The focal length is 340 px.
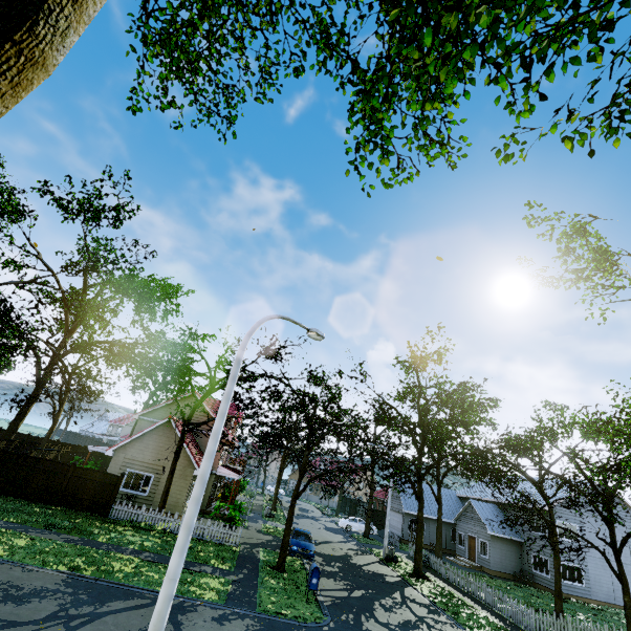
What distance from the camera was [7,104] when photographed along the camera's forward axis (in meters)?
4.53

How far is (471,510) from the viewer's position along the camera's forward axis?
114 feet

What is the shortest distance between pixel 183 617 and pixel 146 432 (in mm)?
16575

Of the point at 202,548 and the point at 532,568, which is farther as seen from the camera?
the point at 532,568

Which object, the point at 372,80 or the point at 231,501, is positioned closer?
the point at 372,80

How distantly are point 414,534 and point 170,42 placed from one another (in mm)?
45751

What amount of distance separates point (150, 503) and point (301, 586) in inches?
509

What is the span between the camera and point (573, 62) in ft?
16.0

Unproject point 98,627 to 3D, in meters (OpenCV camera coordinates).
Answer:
(-6.07, 8.71, 9.05)

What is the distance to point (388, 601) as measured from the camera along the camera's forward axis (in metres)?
17.1

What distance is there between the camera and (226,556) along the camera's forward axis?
17.7 meters

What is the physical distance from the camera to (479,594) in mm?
21004

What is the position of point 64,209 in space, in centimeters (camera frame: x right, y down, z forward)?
(-1828, -768, 2418)

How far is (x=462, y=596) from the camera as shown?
20779 mm

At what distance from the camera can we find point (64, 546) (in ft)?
45.9

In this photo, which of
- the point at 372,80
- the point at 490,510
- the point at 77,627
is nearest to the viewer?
the point at 372,80

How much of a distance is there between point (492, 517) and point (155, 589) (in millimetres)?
32723

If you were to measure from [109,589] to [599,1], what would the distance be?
1861 centimetres

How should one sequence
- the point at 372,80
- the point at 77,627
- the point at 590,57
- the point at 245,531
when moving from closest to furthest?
the point at 590,57, the point at 372,80, the point at 77,627, the point at 245,531

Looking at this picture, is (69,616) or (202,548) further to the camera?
(202,548)

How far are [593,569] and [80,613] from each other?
37.0 m

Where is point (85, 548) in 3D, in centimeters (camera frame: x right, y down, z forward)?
(-1009, 1024, 1428)

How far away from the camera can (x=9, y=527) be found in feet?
48.1
